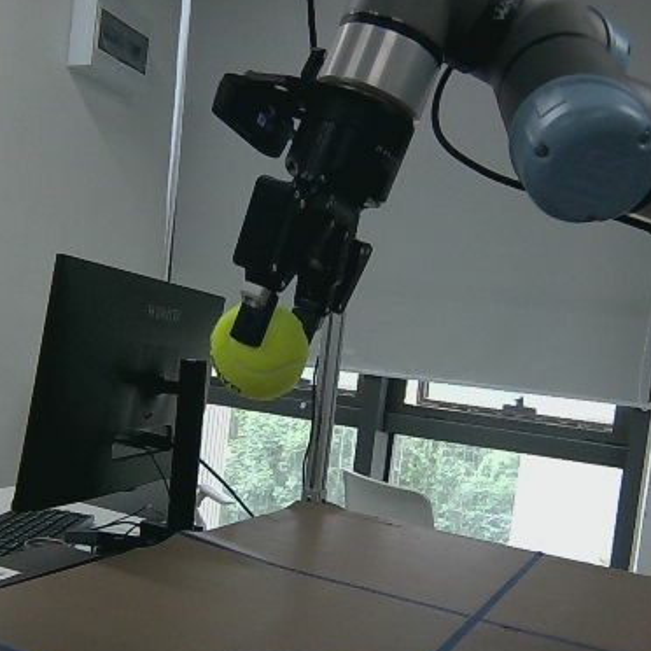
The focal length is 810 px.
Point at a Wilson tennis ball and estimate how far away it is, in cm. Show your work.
Location: (265, 373)
Endpoints: (210, 353), (307, 353)
Apparent size = 307 - 210 = 97 px
Physical size ~ 6.2 cm
Distance from the camera = focal length * physical size / apparent size = 810 * 6.2 / 97 = 51.8 cm
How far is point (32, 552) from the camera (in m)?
1.046
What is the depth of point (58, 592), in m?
0.807
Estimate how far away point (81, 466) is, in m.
1.052
